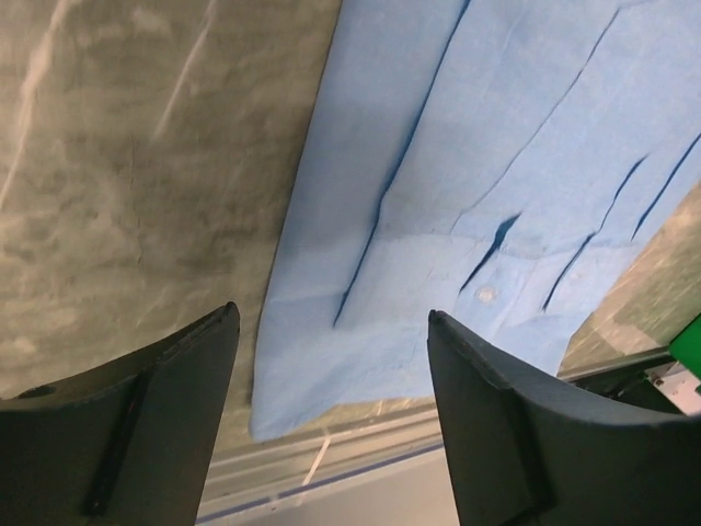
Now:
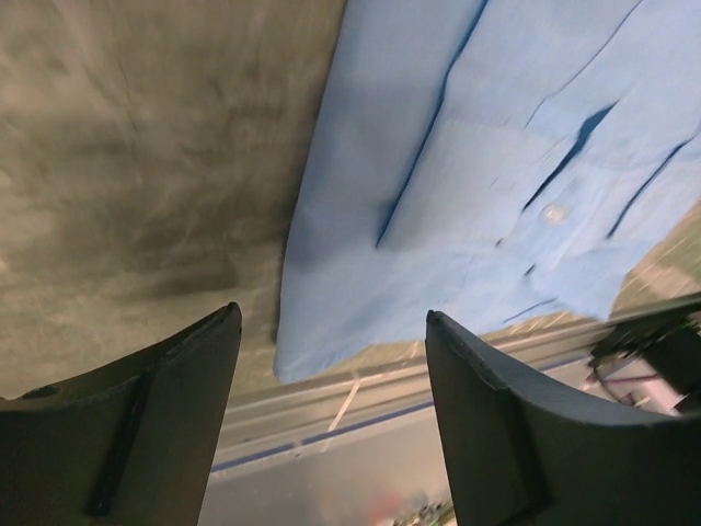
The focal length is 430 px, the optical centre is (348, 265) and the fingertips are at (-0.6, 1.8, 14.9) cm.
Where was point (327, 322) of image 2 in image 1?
[296, 387]
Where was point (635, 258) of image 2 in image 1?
[576, 323]
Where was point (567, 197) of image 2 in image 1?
[494, 282]
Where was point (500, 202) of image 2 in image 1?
[437, 287]
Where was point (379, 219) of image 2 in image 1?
[334, 306]
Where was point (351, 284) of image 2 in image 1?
[314, 355]
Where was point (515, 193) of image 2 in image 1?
[449, 280]
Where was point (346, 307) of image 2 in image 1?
[311, 374]
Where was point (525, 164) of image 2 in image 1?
[454, 259]
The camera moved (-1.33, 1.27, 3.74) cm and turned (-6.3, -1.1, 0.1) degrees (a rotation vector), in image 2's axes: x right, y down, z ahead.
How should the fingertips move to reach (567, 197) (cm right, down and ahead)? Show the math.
In image 1: (494, 282)
Lens distortion: small
Corrected for the turn = (494, 282) rotated by (6.3, 1.1, -0.1) degrees = (504, 234)
Disparity in x = 504 − 567 = -63 px
Pixels from centre = 504 − 348 = 156 px
Depth = (focal length × move right − pixels from centre × move ahead) / disparity = (430 × (-1.33) − 156 × 3.74) / (-63) = (-571.9 − 583.44) / (-63) = -1155.34 / (-63) = 18.3 cm
Right of the camera = (x − centre x) × depth / focal length = (567 − 348) × 18.3 / 430 = 9.3 cm
Down from the camera = (y − centre y) × depth / focal length = (197 − 265) × 18.3 / 430 = -2.9 cm
From the fingertips = (right, down, depth) − fingertips = (9.3, -2.9, 18.3) − (-0.6, 1.8, 14.9) = (9.9, -4.7, 3.4) cm
Between the fingers? no
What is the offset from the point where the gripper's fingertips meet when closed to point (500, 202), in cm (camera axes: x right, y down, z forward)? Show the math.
In image 1: (437, 287)
Lens distortion: small
Corrected for the turn = (437, 287) rotated by (6.3, 1.1, -0.1) degrees = (446, 239)
Disparity in x = 446 − 500 = -54 px
Pixels from centre = 446 − 348 = 98 px
Depth = (focal length × move right − pixels from centre × move ahead) / disparity = (430 × (-1.33) − 98 × 3.74) / (-54) = (-571.9 − 366.52) / (-54) = -938.42 / (-54) = 17.4 cm
Right of the camera = (x − centre x) × depth / focal length = (500 − 348) × 17.4 / 430 = 6.2 cm
Down from the camera = (y − centre y) × depth / focal length = (202 − 265) × 17.4 / 430 = -2.5 cm
From the fingertips = (right, down, depth) − fingertips = (6.2, -2.5, 17.4) − (-0.6, 1.8, 14.9) = (6.8, -4.3, 2.5) cm
Between the fingers? no
